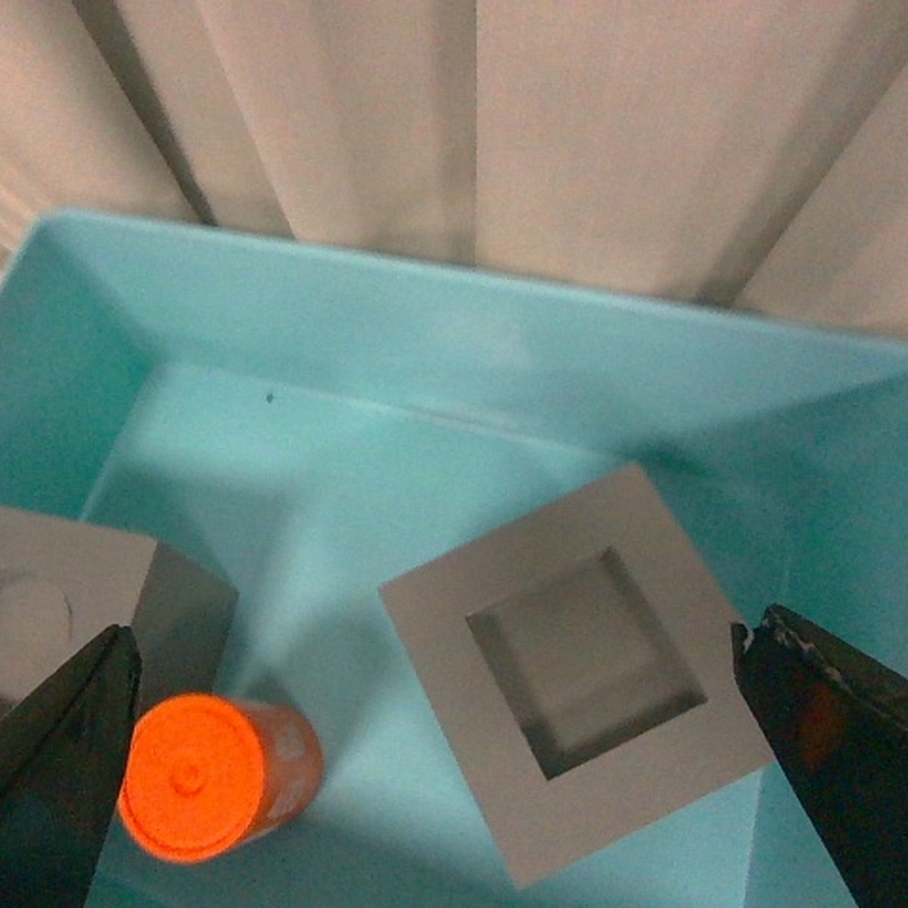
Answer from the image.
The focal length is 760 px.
Input: Which edge should a side-to-side scan start from, right or left, if the square-recess cube at 585,661 is meant to come ahead of the orange cylinder at 199,776?
Output: Right
Input: Moving rightward in the image from the round-recess cube at 8,642, is the gripper heading toward or away from the orange cylinder at 199,776?
Output: Toward
Input: In a horizontally flipped copy of this photo, which side of the square-recess cube at 585,661 would the round-recess cube at 8,642 be on: left or right?
Output: Right
